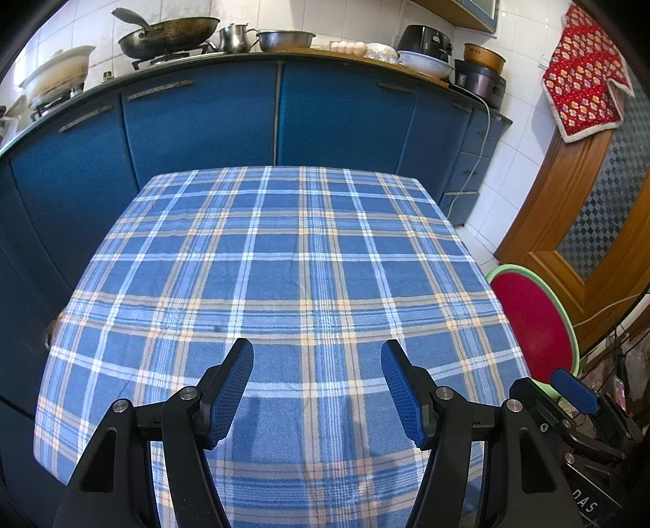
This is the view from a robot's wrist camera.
How far away from the viewer does point (237, 291) sit?
a. 457 millimetres
b. 246 millimetres
b.

How far away from the viewer does point (262, 383) sit?
a. 86 millimetres
b. 187 millimetres
c. 406 millimetres
d. 884 millimetres
b.

How far away from the viewer does point (450, 335) sit?
a. 461 millimetres
b. 931 millimetres
c. 228 millimetres
d. 113 millimetres
c.

How far away from the viewer does point (326, 354) sit?
a. 208 millimetres
b. 43 millimetres
c. 123 millimetres
d. 73 millimetres
a.

How far away from the viewer does point (291, 459) sit?
a. 147 millimetres
b. 412 millimetres
c. 689 millimetres
d. 246 millimetres
a.

